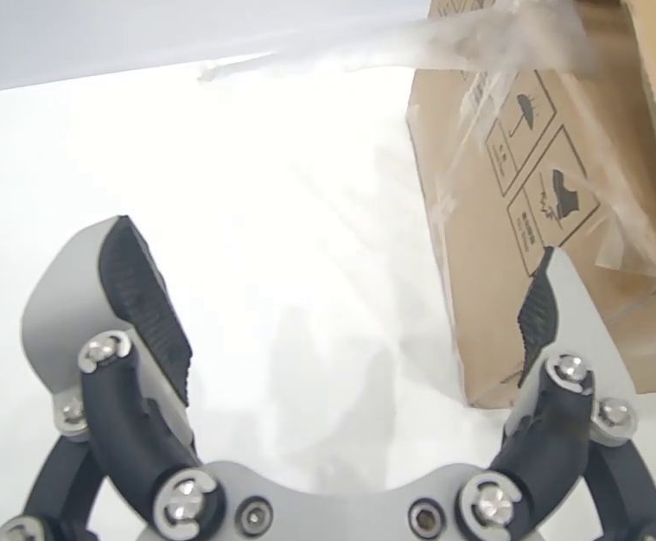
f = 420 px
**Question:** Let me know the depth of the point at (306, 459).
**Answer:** ~21.9 centimetres.

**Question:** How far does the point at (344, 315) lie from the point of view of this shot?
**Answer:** ~25.5 centimetres.

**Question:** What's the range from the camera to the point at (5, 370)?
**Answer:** ~23.6 centimetres.

